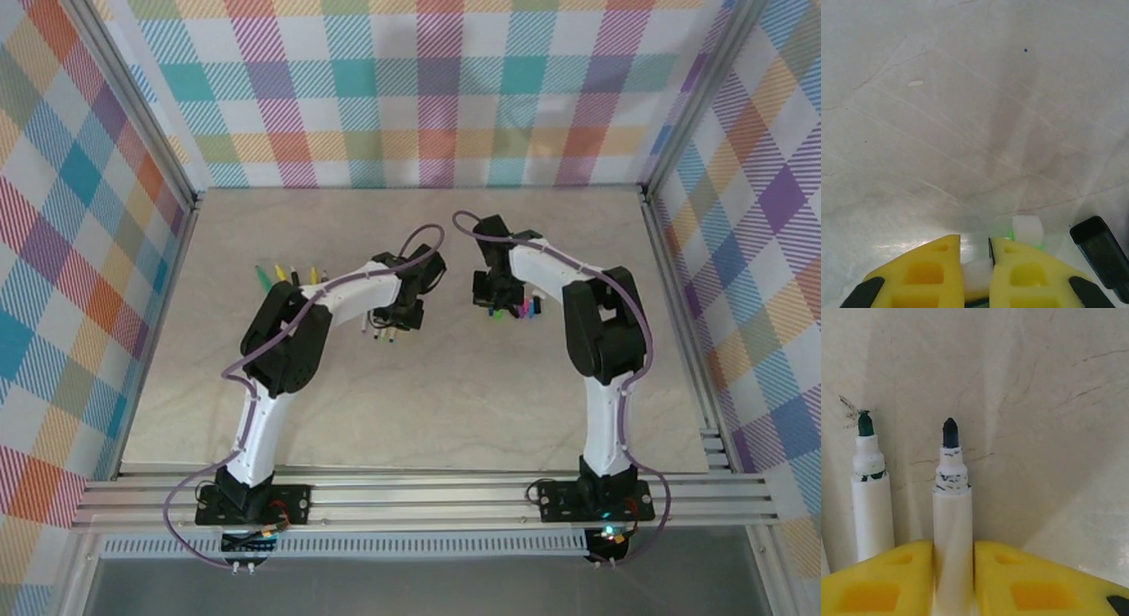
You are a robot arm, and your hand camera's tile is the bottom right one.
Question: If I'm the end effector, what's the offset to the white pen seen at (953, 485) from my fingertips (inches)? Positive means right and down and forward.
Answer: [0, -1, 0]

